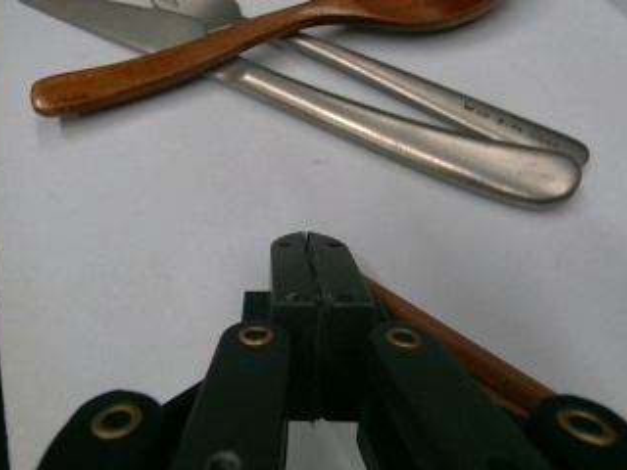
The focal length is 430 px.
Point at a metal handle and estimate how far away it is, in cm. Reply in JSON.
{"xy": [526, 175], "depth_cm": 11.9}
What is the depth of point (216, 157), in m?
0.14
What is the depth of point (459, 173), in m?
0.12
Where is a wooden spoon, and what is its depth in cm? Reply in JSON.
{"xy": [79, 93], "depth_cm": 14.5}
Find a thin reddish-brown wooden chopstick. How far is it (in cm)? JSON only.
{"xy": [514, 388], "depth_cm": 7.9}
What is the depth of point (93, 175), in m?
0.14
